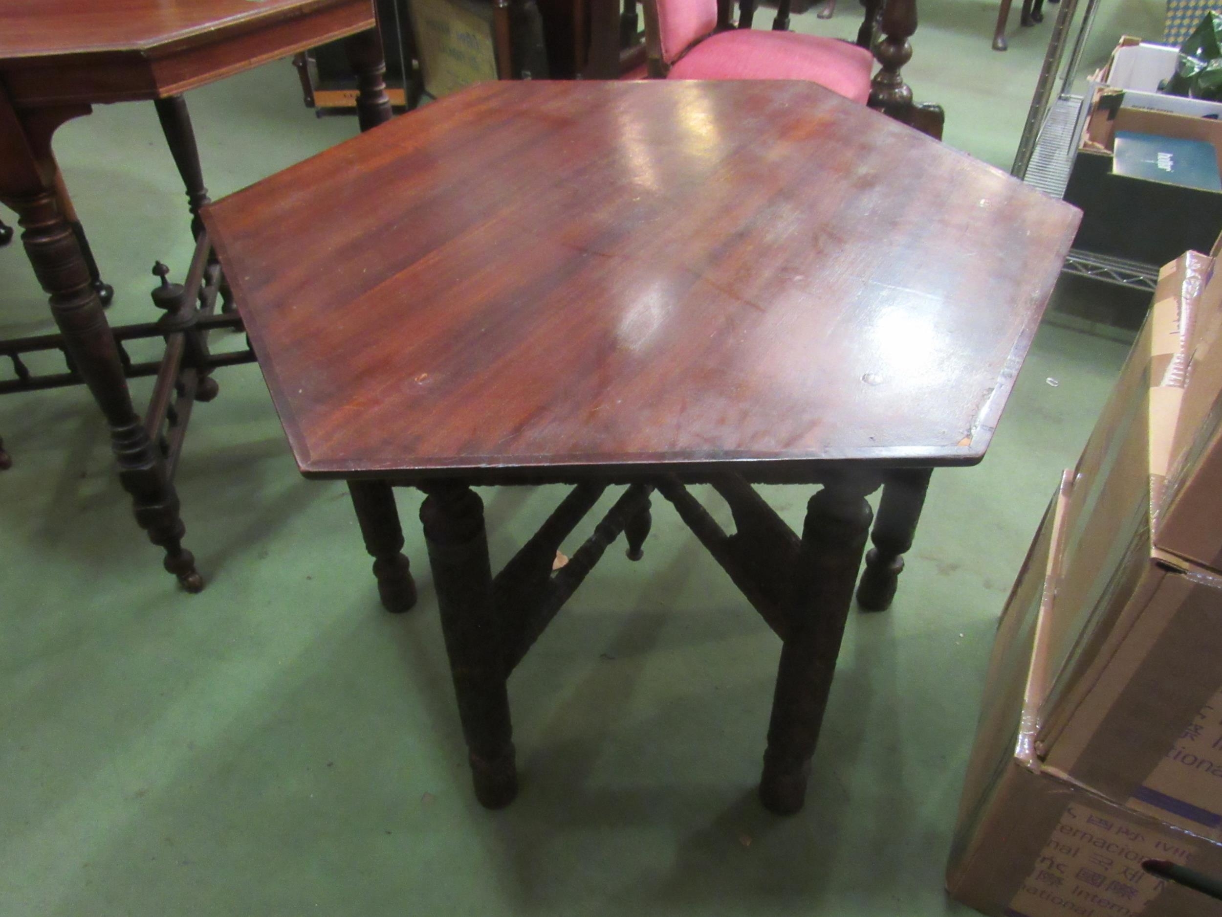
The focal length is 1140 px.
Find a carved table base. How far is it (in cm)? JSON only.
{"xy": [539, 594], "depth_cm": 124.4}
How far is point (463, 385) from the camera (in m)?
0.97
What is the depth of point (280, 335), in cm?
102.0
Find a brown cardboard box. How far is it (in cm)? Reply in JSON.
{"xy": [1122, 465], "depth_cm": 107.6}
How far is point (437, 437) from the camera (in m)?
0.92
